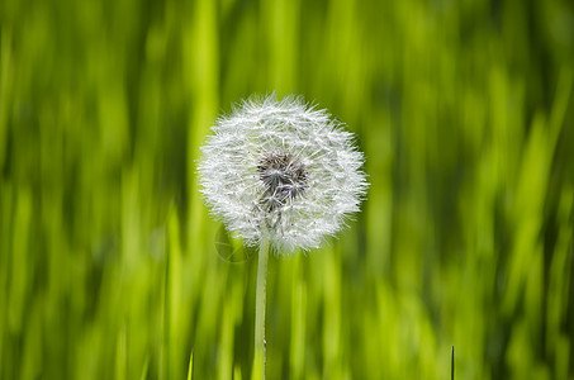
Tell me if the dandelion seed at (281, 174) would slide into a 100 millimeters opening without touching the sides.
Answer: Yep
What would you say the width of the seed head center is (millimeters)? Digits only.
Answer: 13
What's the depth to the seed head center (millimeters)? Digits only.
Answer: 201
